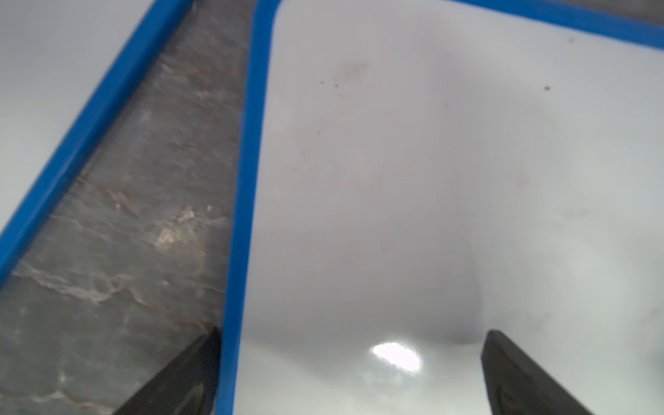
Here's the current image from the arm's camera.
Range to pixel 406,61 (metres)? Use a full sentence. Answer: The camera is separated from pixel 406,61 by 0.081 m.
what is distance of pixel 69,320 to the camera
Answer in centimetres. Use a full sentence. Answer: Pixel 69,320 is at a depth of 9.6 cm.
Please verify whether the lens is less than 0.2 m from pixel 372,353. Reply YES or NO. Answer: YES
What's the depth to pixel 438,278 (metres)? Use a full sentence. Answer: Relative to the camera, pixel 438,278 sits at a depth of 0.098 m.
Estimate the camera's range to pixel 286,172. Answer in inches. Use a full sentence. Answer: Pixel 286,172 is at a depth of 3.5 in.
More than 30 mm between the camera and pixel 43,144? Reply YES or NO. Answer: YES
